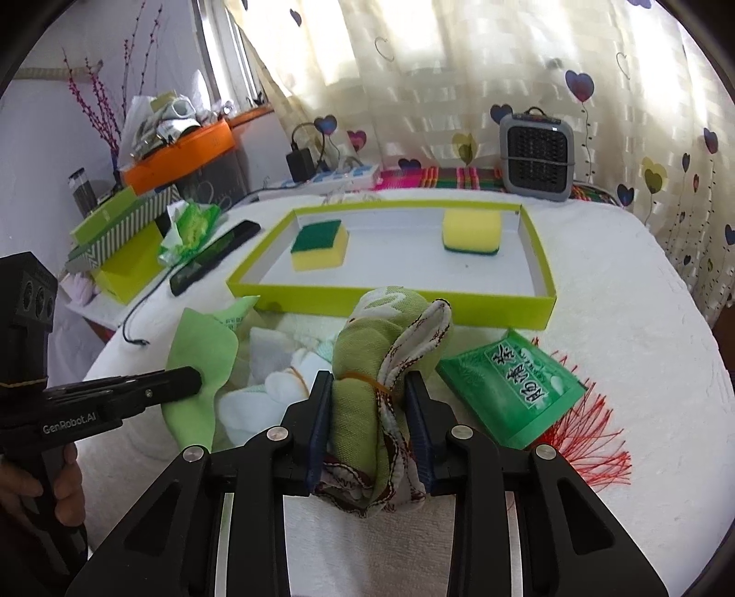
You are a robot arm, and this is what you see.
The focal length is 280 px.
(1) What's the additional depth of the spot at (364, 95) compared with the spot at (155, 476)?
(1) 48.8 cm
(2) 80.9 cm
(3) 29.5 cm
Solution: (3) 29.5 cm
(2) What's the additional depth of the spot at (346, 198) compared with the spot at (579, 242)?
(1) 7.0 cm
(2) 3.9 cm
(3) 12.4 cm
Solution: (3) 12.4 cm
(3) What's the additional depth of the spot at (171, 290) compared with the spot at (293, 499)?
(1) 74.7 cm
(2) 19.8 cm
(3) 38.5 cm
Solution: (2) 19.8 cm
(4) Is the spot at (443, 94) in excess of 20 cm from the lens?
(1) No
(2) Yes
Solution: (2) Yes
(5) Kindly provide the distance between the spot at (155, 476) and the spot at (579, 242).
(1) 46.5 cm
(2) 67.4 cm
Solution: (1) 46.5 cm
